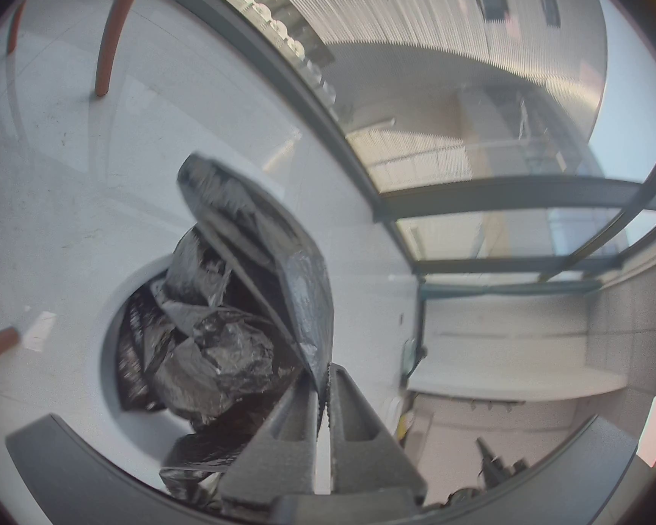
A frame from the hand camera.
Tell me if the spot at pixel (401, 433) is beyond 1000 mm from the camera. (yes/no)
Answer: Yes.
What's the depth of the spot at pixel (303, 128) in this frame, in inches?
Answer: 26.8 in.
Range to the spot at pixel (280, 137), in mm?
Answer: 574 mm.
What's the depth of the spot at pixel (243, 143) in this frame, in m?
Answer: 0.454 m.
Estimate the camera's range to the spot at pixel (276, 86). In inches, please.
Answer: 20.4 in.
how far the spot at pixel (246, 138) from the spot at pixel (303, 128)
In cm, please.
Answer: 31.3 cm.
